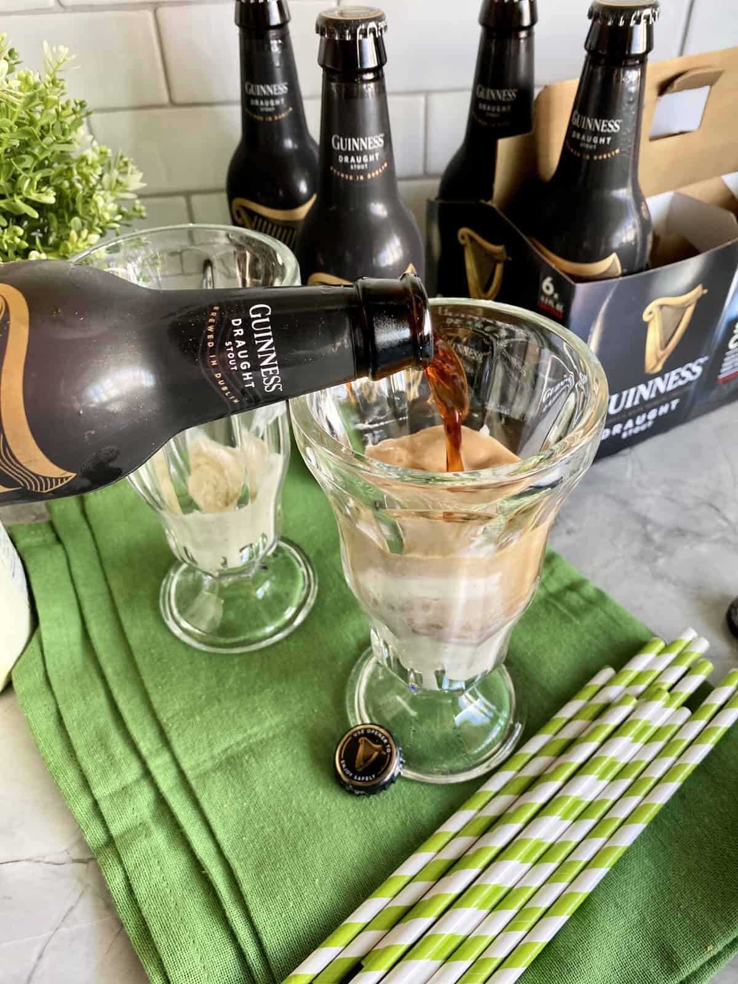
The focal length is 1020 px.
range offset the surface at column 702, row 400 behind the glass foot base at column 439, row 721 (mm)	134
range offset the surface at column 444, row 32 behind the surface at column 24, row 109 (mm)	131
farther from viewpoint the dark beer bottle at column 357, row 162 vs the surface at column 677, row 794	dark beer bottle at column 357, row 162
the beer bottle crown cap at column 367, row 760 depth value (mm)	408
